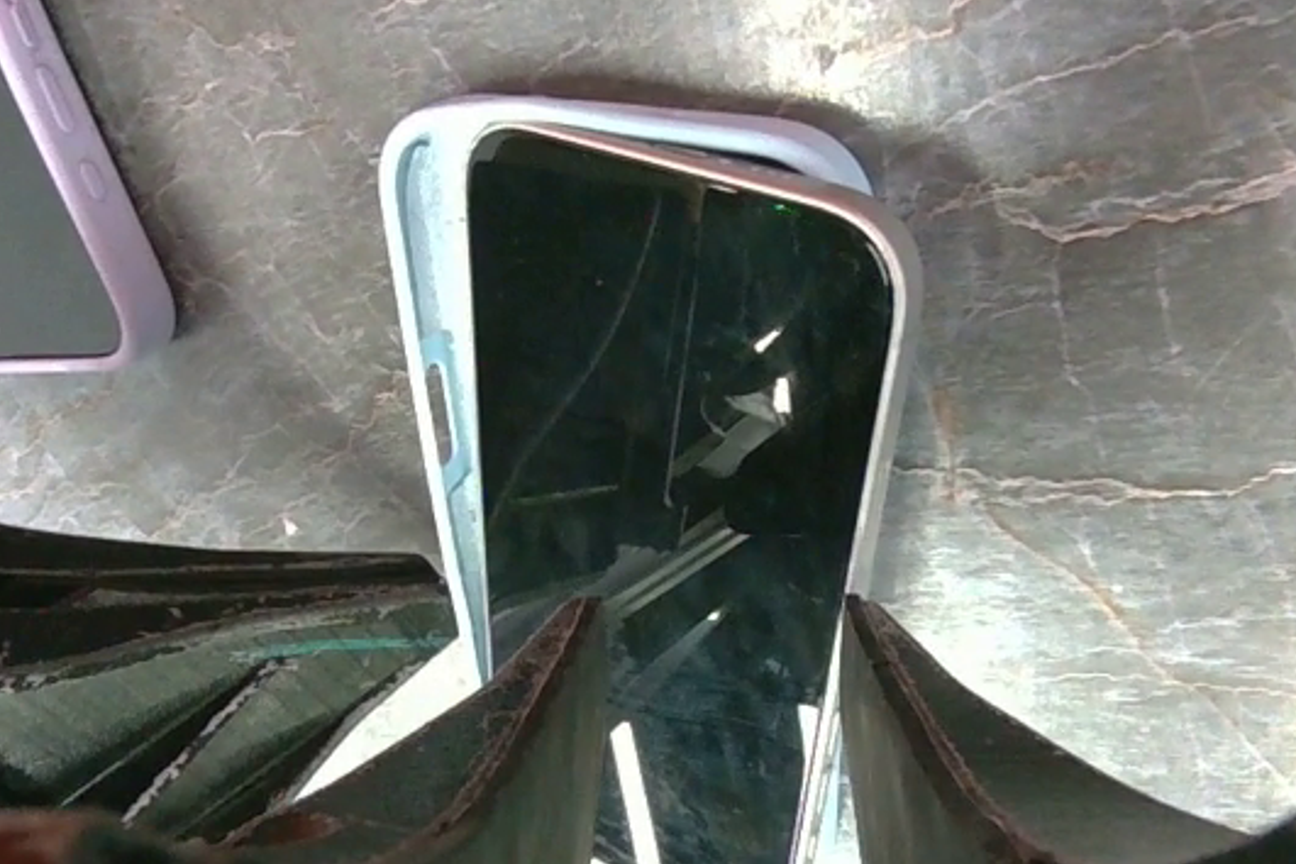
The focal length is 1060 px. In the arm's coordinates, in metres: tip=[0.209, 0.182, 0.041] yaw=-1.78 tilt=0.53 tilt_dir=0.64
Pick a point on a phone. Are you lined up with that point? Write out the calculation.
Phone: pixel (674, 399)
Going straight down, the gripper lands at: (764, 566)
Error right in the image: about -0.014 m
Error up in the image: about 0.025 m
Image right, in the arm's axes = (cos(yaw), sin(yaw)) = (cos(-1.78), sin(-1.78)) = (-0.208, -0.978)
Image up, in the arm's axes = (-sin(yaw), cos(yaw)) = (0.978, -0.208)
Move = error right * image right + error up * image up = -0.014 * (-0.208, -0.978) + 0.025 * (0.978, -0.208) = (0.027, 0.008) m
Target = tip + move = (0.209, 0.182) + (0.027, 0.008) = (0.236, 0.190) m
Distance to move = sqrt(0.027^2 + 0.008^2) = 0.028 m
Lined up (within 0.02 m)? 0.028 >= 0.02, so no
